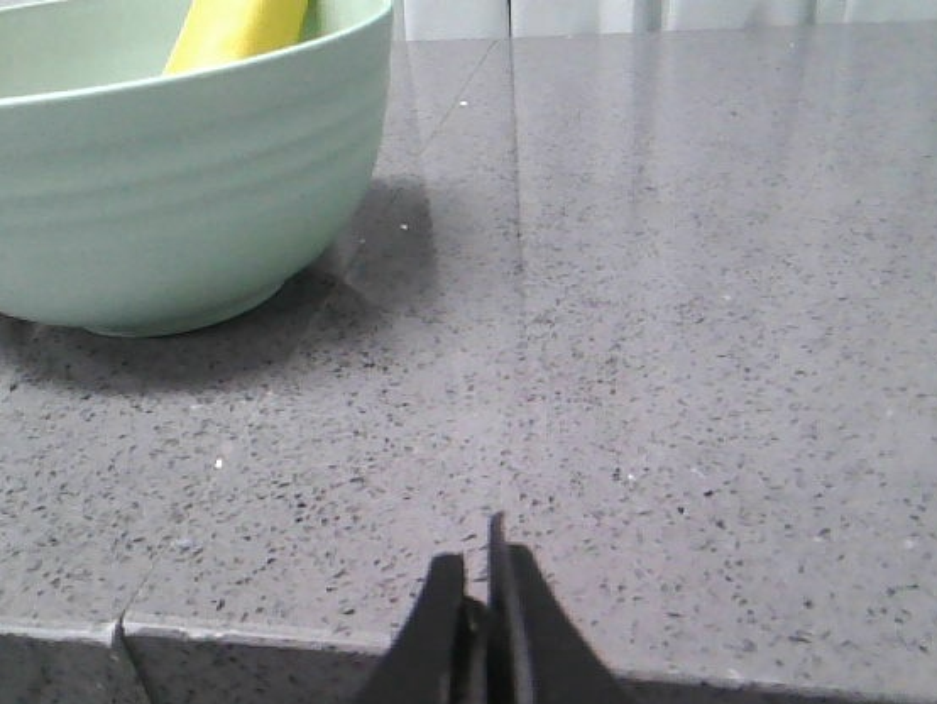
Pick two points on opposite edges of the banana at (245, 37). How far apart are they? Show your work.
True size ≈ 4.6 cm
Opposite edges: (178, 37), (298, 37)
Apparent size = 298 - 178 = 120 px
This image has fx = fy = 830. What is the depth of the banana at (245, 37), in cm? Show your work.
Distance = focal length × true size / apparent size = 830 × 4.6 / 120 = 31.8 cm
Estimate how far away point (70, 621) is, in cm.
19.3
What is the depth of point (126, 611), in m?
0.194
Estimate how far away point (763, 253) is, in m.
0.327
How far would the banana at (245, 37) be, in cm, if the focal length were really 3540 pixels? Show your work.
Distance = focal length × true size / apparent size = 3540 × 4.6 / 120 = 135.7 cm
